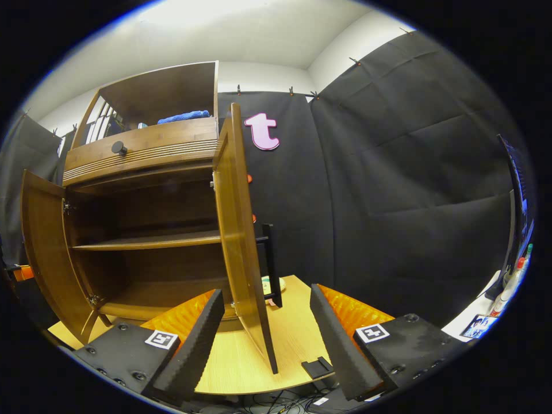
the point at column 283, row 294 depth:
85.1 cm.
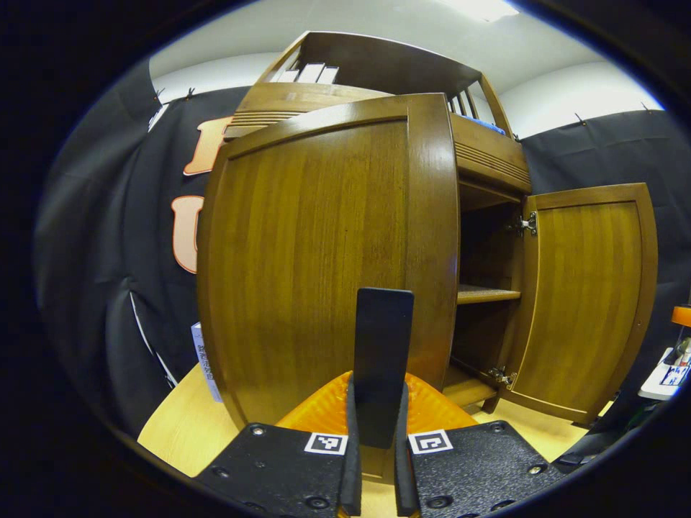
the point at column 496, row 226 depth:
42.9 cm.
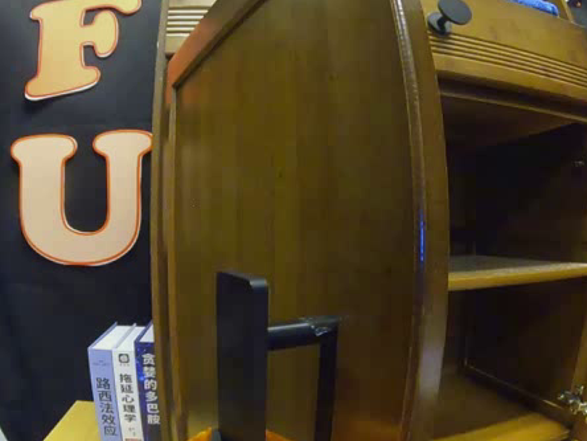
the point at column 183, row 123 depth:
33.6 cm.
